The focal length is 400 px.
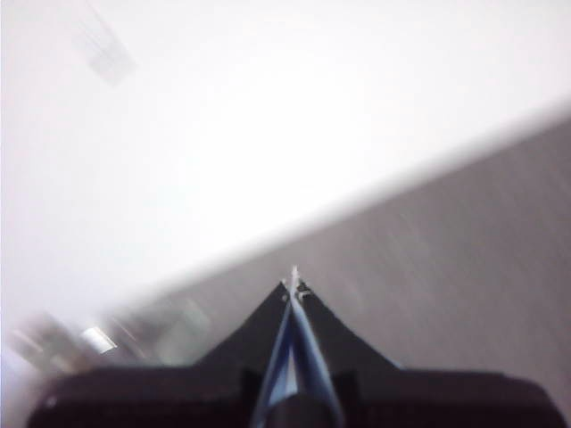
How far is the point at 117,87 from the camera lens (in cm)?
80.3

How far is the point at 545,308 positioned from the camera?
0.356 m

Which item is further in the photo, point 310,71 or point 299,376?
point 310,71

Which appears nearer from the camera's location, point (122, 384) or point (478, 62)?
point (122, 384)

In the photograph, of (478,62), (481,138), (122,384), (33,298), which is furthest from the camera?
(33,298)

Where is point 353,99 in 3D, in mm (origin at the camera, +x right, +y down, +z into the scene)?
(113, -211, 747)

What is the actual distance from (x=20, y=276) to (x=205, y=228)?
644mm

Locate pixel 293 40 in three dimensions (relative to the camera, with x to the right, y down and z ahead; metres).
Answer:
(0.002, -0.301, 0.704)

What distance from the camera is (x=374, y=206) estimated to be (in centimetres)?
81.9

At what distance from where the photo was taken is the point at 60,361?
505 mm

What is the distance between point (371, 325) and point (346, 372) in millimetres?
422

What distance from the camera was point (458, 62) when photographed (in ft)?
2.232

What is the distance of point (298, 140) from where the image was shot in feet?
2.664

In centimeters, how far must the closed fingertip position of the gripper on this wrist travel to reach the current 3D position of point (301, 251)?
67.3

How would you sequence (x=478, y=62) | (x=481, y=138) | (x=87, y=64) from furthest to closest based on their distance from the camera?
1. (x=87, y=64)
2. (x=481, y=138)
3. (x=478, y=62)

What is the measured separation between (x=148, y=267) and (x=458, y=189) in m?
0.792

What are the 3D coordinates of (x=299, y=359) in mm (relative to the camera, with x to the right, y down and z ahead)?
(2, 39, 107)

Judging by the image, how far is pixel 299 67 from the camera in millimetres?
730

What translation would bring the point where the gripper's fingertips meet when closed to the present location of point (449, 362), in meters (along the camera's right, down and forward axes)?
(0.139, 0.108, 0.226)

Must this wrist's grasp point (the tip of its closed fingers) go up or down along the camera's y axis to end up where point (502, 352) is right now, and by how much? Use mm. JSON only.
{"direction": "down", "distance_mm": 92}

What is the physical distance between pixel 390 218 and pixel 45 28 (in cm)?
74.0

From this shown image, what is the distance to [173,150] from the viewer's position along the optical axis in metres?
0.874

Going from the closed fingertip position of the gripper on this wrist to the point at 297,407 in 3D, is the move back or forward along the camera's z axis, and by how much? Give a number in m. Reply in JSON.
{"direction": "back", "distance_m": 0.050}

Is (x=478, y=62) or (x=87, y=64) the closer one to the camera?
(x=478, y=62)

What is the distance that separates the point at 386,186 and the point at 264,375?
0.767 meters

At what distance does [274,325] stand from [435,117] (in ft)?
2.351

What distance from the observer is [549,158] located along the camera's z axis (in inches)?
23.64
